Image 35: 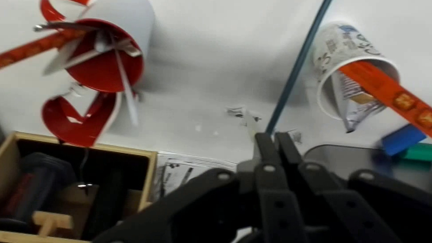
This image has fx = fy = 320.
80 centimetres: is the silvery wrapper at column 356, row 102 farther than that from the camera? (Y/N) N
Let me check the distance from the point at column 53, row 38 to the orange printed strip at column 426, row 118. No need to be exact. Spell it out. Thirty-six centimetres
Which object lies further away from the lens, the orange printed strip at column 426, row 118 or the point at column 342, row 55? The point at column 342, row 55
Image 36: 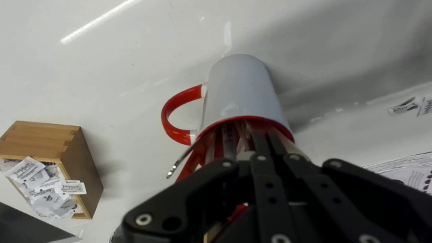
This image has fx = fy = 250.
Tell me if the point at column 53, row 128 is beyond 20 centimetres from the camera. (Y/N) Y
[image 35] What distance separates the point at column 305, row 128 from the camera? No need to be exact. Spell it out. Fifty-four centimetres
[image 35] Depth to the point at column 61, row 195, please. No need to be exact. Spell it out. Fifty-nine centimetres
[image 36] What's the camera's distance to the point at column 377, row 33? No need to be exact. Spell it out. Twenty-five centimetres
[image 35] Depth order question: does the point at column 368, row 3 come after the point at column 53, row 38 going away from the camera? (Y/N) Y
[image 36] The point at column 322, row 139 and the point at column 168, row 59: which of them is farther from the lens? The point at column 322, row 139
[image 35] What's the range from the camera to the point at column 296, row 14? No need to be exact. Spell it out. Forty-one centimetres
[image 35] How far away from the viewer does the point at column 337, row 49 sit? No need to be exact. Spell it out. Thirty-six centimetres
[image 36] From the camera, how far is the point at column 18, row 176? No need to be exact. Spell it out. Thirty-two centimetres
